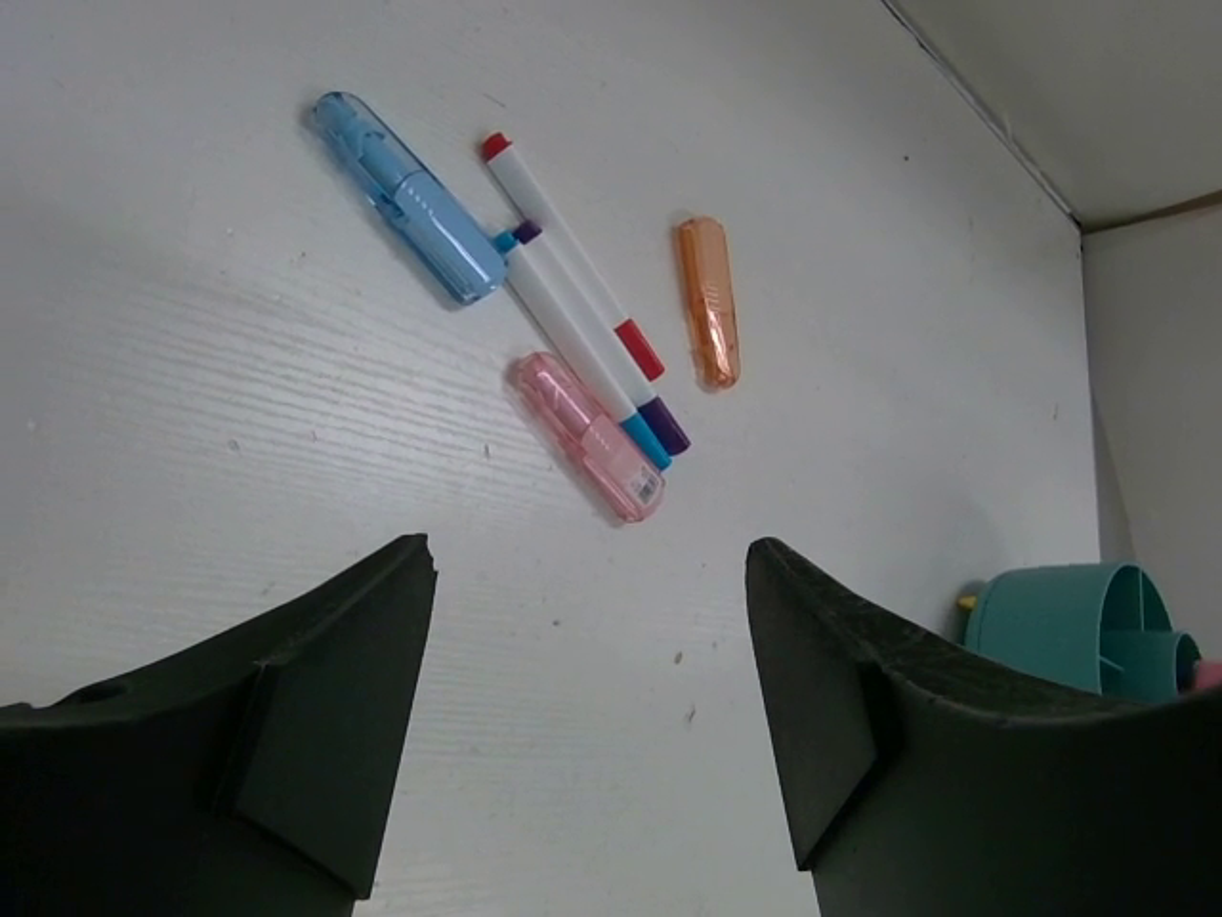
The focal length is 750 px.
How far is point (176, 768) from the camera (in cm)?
6.3
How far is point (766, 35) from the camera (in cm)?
44.6
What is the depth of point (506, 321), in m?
0.299
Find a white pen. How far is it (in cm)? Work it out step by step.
Pixel: (503, 157)
Edge pixels: (488, 137), (652, 379)
Size in the image = √((652 − 488)² + (379 − 137)²) = 292 px
Actual size ≈ 12.1 cm
Depth = focal length × actual size ÷ size in the image = 750 × 12.1 ÷ 292 = 31.1 cm
